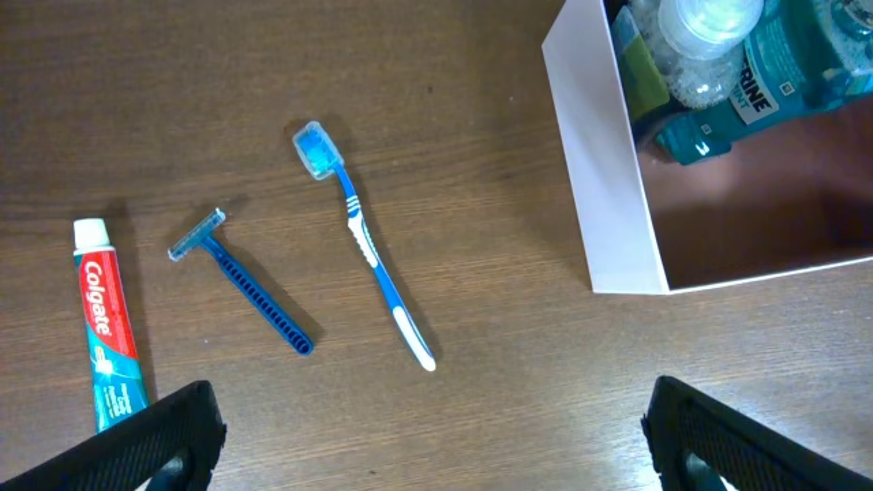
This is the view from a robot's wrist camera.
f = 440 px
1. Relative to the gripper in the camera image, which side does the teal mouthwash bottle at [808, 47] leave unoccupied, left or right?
left
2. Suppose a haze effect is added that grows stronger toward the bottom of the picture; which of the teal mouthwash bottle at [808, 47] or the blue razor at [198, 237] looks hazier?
the blue razor
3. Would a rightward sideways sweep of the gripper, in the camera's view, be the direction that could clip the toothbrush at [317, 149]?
no
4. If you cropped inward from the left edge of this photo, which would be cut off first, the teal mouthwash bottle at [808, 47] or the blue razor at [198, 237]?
the blue razor
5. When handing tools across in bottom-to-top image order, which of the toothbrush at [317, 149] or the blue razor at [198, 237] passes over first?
the blue razor
